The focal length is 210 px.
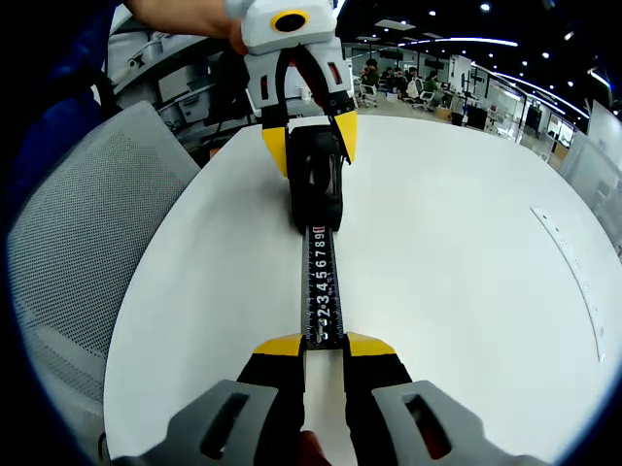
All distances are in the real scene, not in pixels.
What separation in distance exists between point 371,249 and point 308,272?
0.209 ft

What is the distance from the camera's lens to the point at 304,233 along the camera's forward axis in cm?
18.5

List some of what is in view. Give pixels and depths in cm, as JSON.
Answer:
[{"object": "black tape measure case", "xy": [316, 179], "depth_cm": 16.5}]

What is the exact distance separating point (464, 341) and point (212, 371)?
187mm

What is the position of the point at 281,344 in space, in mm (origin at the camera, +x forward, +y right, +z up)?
(89, -18, -51)

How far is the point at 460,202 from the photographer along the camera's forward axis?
0.222 m

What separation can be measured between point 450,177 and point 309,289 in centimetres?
28.0

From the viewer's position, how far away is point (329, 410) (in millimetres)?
93

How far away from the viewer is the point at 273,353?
0.265ft

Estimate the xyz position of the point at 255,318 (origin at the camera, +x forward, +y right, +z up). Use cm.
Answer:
(14.1, -4.8, -6.1)

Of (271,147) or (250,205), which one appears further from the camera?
(250,205)

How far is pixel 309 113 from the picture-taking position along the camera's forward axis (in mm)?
901

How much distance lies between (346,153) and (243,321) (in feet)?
0.552

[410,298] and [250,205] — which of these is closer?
[410,298]

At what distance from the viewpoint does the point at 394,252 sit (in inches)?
6.92

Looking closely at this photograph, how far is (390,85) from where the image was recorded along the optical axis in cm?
440.6

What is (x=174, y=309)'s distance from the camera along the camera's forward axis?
144mm

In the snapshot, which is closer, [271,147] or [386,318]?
[386,318]
